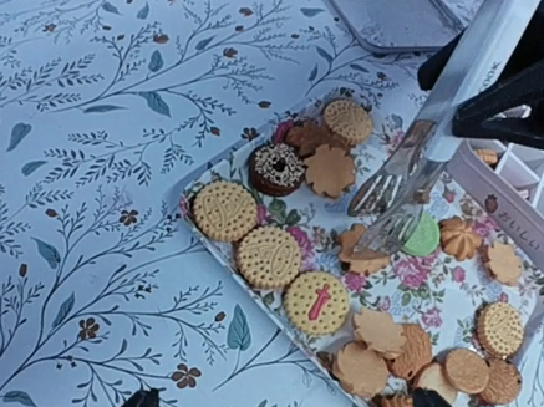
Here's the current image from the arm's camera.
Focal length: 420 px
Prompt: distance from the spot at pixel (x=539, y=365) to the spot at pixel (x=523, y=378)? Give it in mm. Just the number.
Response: 25

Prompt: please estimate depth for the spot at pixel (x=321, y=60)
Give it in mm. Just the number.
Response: 432

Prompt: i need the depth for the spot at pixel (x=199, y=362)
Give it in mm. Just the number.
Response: 276

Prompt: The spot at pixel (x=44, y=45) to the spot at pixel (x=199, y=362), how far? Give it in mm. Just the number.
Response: 346

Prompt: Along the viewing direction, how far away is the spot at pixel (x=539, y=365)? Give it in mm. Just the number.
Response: 316

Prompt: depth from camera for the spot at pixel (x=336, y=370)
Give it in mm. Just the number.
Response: 269

